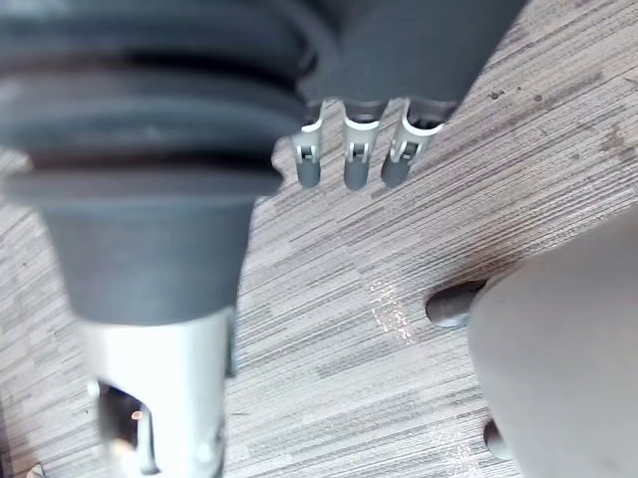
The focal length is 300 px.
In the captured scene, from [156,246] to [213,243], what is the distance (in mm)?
12

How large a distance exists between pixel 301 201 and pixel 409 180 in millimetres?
206

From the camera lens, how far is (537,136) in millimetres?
475

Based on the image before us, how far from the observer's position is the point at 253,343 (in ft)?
1.980

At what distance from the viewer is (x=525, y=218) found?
18.41 inches

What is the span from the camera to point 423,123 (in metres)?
0.117

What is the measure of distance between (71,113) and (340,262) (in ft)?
1.709

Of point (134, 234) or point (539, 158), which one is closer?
point (134, 234)

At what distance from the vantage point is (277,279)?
0.598 m

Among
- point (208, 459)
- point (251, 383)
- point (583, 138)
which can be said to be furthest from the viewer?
point (251, 383)

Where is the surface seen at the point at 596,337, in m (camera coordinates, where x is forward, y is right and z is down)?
(0.144, 0.139, 0.042)

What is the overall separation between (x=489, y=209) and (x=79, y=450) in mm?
1089

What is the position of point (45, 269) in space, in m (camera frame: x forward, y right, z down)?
(0.859, -0.770, 0.055)

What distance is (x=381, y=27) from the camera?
6.2 cm

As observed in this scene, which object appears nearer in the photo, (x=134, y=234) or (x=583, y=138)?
(x=134, y=234)

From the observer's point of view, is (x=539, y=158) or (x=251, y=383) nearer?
(x=539, y=158)

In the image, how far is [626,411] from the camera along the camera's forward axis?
0.132 m

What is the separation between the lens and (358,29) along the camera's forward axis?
0.061 metres

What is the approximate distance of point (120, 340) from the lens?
6.9 centimetres

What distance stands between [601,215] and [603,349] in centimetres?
42.4

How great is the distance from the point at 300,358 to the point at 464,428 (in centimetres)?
29.3

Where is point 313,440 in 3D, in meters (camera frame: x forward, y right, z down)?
(0.555, 0.004, 0.353)

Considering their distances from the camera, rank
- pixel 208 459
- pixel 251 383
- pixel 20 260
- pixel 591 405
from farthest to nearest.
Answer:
pixel 20 260 > pixel 251 383 > pixel 591 405 > pixel 208 459
